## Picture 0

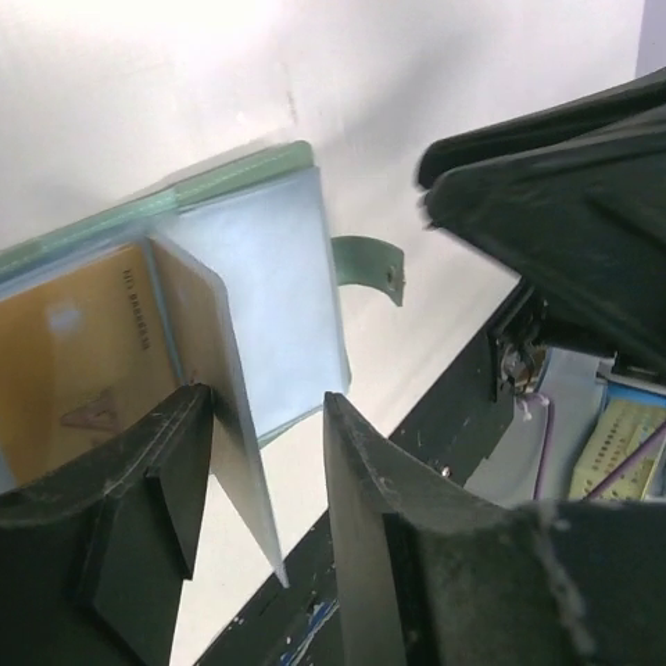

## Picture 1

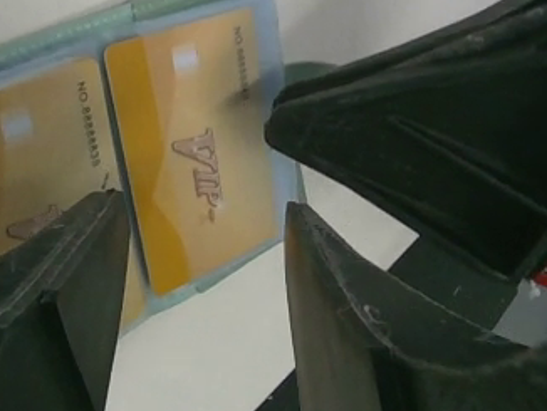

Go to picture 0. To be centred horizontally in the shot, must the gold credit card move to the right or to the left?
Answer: Right.
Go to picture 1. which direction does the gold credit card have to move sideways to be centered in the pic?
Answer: Right.
